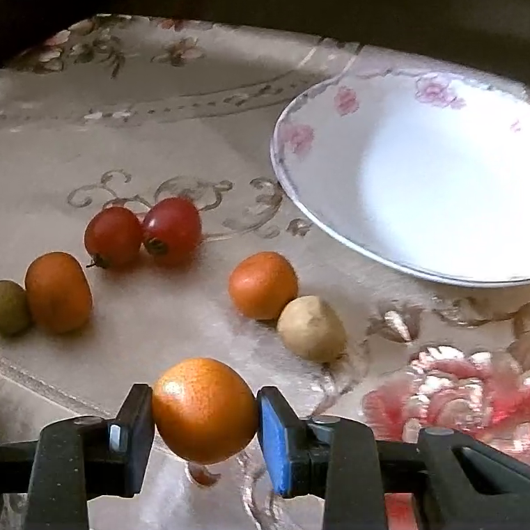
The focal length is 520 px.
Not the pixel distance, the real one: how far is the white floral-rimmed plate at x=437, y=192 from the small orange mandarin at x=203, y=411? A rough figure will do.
The direct distance between the white floral-rimmed plate and the small orange mandarin works out to 0.19 meters.
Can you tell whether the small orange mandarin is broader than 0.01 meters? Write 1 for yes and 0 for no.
1
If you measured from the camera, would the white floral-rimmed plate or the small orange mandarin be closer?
Of the white floral-rimmed plate and the small orange mandarin, the camera is closer to the small orange mandarin.
